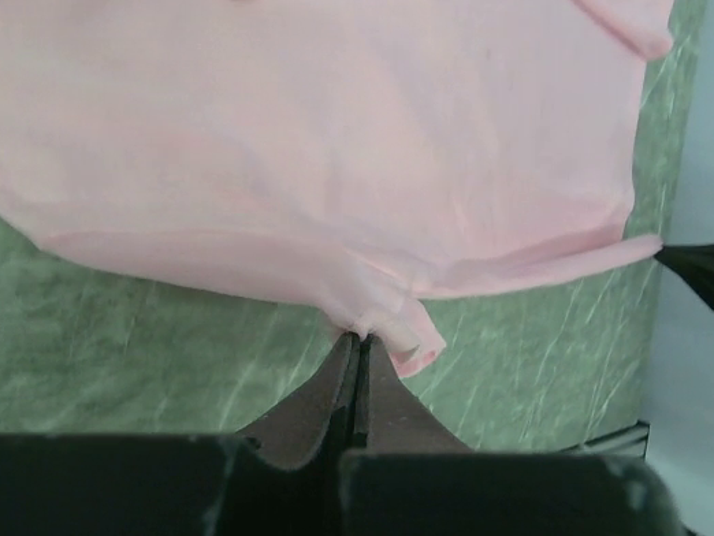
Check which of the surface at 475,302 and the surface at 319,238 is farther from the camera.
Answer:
surface at 475,302
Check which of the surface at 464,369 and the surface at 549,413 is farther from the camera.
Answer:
surface at 549,413
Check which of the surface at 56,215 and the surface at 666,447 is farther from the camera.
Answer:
surface at 666,447
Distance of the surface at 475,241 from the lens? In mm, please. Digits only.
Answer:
413
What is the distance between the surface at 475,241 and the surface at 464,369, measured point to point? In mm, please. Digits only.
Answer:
104
